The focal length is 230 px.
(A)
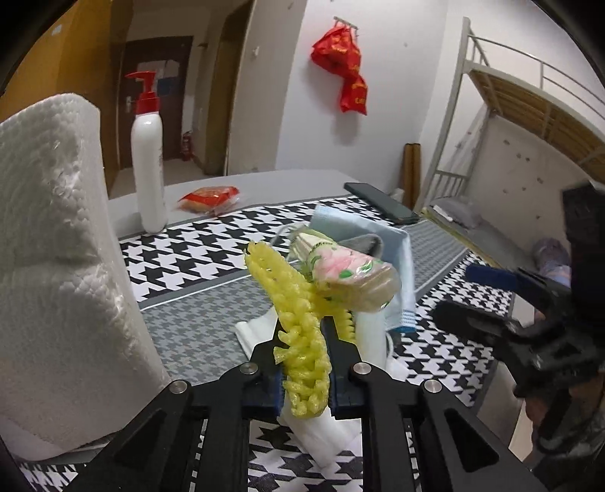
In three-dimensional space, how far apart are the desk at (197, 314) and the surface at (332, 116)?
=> About 4.9ft, straight-line.
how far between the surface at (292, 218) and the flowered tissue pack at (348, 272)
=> About 0.7ft, straight-line.
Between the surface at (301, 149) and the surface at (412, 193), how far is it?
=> Close to 4.5ft.
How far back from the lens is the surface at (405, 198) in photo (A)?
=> The surface at (405, 198) in photo (A) sits about 6.9ft away.
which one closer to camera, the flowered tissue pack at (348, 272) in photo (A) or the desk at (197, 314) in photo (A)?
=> Pretty sure it's the flowered tissue pack.
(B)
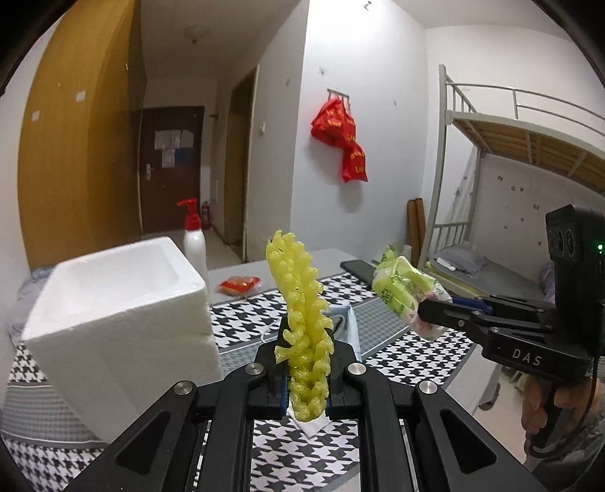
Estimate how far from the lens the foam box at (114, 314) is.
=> Its depth is about 0.4ft.
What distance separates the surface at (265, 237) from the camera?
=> About 6.2ft from the camera.
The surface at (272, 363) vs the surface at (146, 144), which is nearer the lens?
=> That would be the surface at (272, 363).
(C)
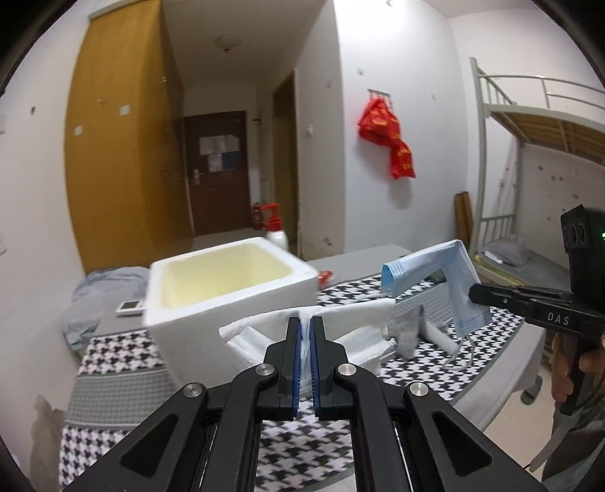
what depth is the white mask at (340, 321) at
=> It's 0.4ft away.
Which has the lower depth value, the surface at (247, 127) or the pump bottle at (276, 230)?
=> The closer one is the pump bottle at (276, 230).
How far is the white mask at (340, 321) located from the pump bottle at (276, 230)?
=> They're about 1.1ft apart.
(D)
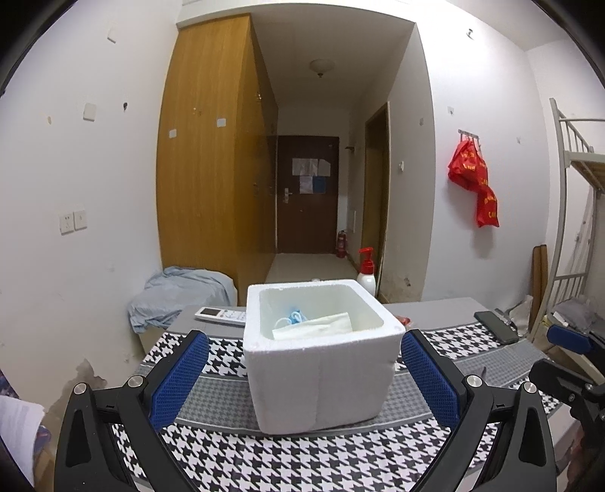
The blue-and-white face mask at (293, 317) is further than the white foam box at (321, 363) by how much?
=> 0.4ft more distance.
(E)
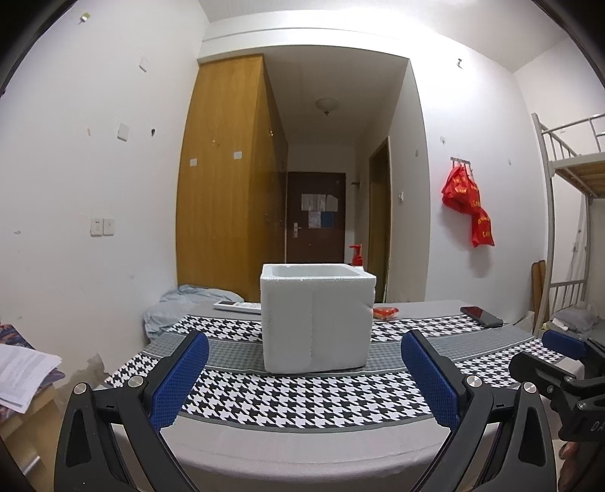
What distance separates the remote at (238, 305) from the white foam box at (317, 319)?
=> My estimate is 1.2ft.
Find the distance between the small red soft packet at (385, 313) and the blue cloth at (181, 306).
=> Around 4.0ft.
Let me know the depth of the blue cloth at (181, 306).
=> The camera is 4.3ft from the blue cloth at (181, 306).
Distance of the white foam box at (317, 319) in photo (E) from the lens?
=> It's roughly 1.1ft from the lens.
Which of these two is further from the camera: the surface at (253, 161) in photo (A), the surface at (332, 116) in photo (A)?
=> I'd go with the surface at (253, 161) in photo (A).
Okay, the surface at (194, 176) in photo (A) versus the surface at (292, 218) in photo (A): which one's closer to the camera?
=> The surface at (292, 218) in photo (A), it seems.
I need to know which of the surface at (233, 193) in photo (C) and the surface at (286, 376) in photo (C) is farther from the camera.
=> My answer is the surface at (233, 193) in photo (C).
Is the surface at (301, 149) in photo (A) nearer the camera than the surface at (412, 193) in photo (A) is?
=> yep
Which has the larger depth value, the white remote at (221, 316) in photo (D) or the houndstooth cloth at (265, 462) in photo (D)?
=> It would be the white remote.
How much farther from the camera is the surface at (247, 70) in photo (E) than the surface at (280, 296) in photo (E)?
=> Approximately 3.5ft.
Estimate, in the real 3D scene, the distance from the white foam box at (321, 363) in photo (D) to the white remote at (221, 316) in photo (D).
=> It comes to 1.3ft.
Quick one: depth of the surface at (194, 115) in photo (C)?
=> It's 9.5ft away.
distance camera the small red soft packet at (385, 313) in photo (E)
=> Estimated at 1.9ft.
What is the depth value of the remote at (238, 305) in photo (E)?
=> The depth is 2.1ft.
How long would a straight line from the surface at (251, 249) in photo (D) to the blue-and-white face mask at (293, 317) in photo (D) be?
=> approx 5.6ft
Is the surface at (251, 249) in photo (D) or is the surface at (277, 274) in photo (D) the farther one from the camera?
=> The surface at (277, 274) in photo (D) is the farther one.
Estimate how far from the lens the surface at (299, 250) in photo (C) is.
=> Looks like 8.0ft.
